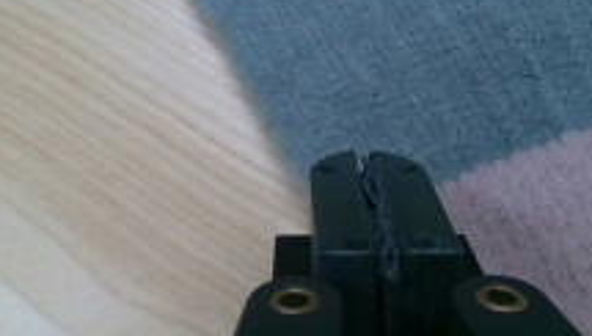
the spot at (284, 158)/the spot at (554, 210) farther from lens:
the spot at (284, 158)
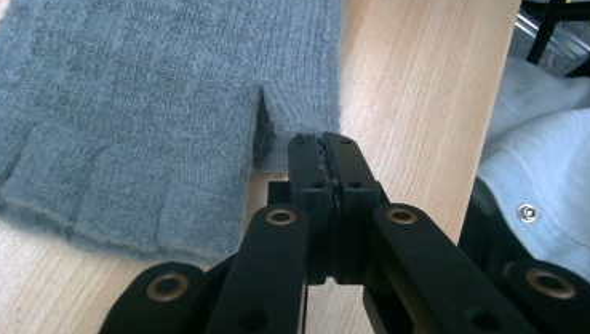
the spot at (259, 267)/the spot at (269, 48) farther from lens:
the spot at (269, 48)
